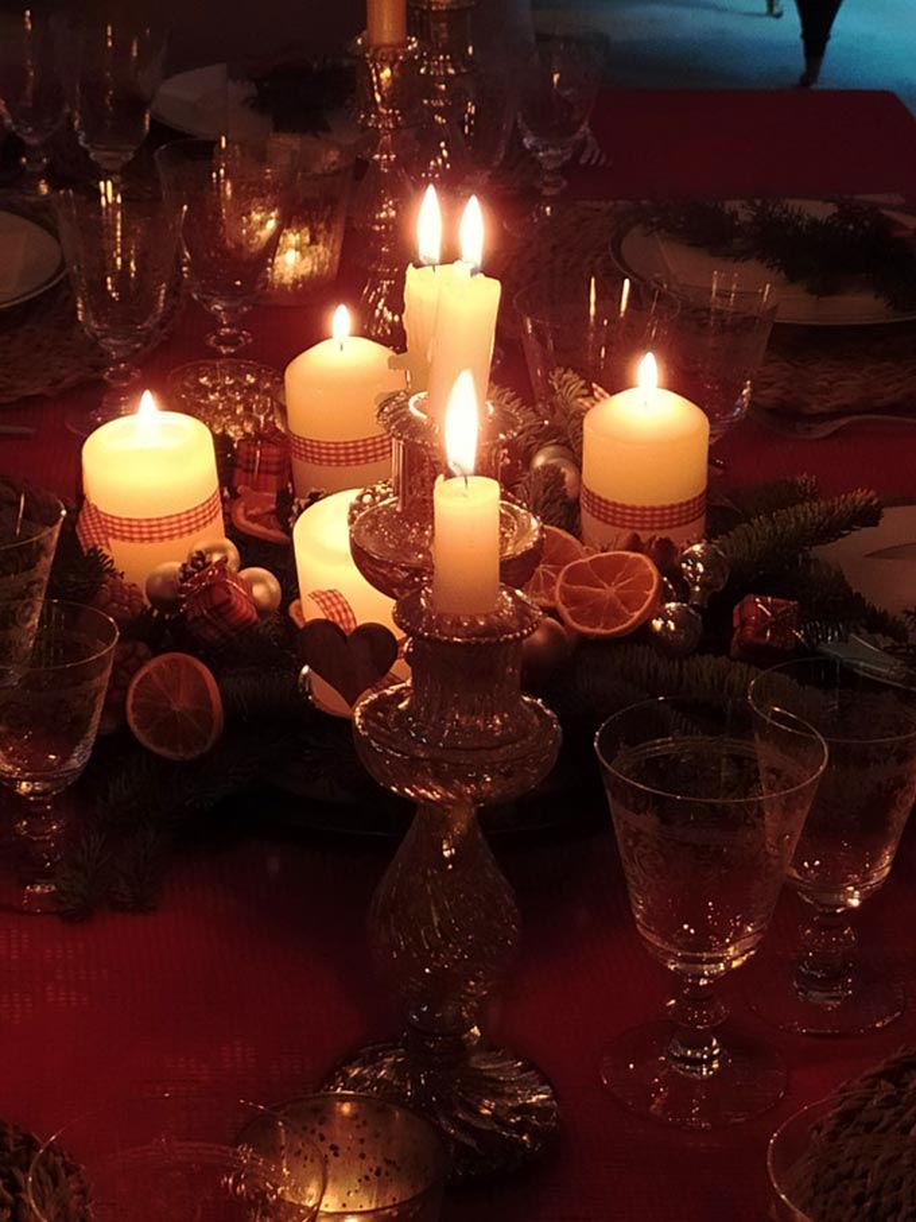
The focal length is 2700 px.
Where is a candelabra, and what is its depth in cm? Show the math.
Pixel: (455, 877)
Edges: (423, 582), (455, 1176)
Span in pixels = sqrt((455 - 423)**2 + (1176 - 582)**2) = 595 px
Real span ~ 24.5 cm
Depth = focal length * real span / span in pixels = 2700 * 24.5 / 595 = 111.2 cm
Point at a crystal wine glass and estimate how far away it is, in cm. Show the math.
Pixel: (701, 889)
Edges: (689, 1124), (713, 703)
Span in pixels = sqrt((713 - 689)**2 + (1124 - 703)**2) = 422 px
Real span ~ 17.5 cm
Depth = focal length * real span / span in pixels = 2700 * 17.5 / 422 = 112.0 cm
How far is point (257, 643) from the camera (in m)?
1.34
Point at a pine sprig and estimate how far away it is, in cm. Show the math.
Pixel: (795, 532)
Edges: (726, 558), (878, 500)
Span in pixels = sqrt((878 - 726)**2 + (558 - 500)**2) = 163 px
Real span ~ 8.5 cm
Depth = focal length * real span / span in pixels = 2700 * 8.5 / 163 = 140.8 cm
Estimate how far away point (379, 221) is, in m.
1.79
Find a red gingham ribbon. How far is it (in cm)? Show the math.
Pixel: (143, 526)
Edges: (77, 531), (218, 512)
Span in pixels = sqrt((218 - 77)**2 + (531 - 512)**2) = 142 px
Real span ~ 7.5 cm
Depth = focal length * real span / span in pixels = 2700 * 7.5 / 142 = 142.6 cm
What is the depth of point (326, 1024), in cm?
116.9
